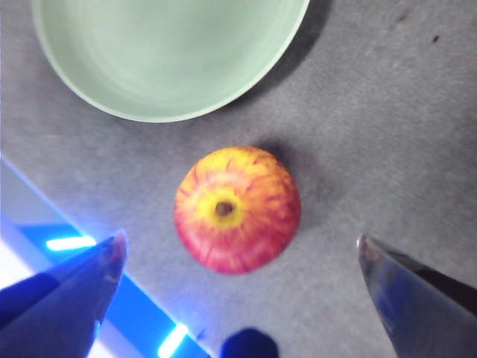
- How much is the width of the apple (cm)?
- ~6.6 centimeters.
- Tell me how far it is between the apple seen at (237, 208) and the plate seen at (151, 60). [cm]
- ~14.4 centimeters.
